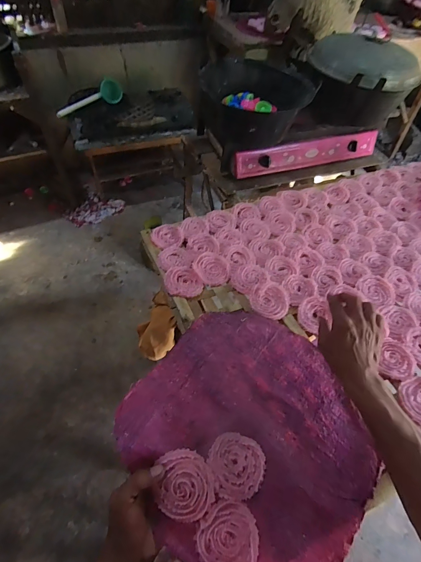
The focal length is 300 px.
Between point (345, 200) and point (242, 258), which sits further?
point (345, 200)

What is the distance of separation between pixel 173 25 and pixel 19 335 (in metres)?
1.895

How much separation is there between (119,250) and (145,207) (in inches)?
17.22

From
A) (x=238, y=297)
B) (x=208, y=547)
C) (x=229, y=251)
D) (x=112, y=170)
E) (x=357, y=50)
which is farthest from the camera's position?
(x=112, y=170)

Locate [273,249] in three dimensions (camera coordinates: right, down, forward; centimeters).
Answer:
(13.9, -7.0, 65.3)

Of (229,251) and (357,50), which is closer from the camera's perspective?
(229,251)

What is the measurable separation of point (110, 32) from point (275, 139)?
1.298 m

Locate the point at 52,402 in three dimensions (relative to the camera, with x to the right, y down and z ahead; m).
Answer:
(-0.661, 0.506, 1.238)

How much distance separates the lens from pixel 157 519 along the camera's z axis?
0.378 metres

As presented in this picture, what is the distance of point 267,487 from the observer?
1.246 ft

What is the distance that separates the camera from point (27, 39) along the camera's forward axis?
4.641 ft

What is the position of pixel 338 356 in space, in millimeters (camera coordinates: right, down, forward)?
(187, 109, 430)

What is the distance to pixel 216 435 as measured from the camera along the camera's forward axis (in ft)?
1.371

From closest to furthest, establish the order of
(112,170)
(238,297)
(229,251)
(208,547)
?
(208,547), (238,297), (229,251), (112,170)

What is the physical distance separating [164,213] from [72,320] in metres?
0.922

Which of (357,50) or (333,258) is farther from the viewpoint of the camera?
(357,50)

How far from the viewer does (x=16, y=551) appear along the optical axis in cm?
98.9

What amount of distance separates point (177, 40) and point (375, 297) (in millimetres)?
1935

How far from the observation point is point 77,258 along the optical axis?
171.4 centimetres

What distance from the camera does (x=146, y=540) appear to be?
33.6 centimetres

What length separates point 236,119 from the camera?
3.420ft

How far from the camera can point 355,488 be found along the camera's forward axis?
38.3cm

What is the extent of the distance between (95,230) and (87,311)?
580 millimetres
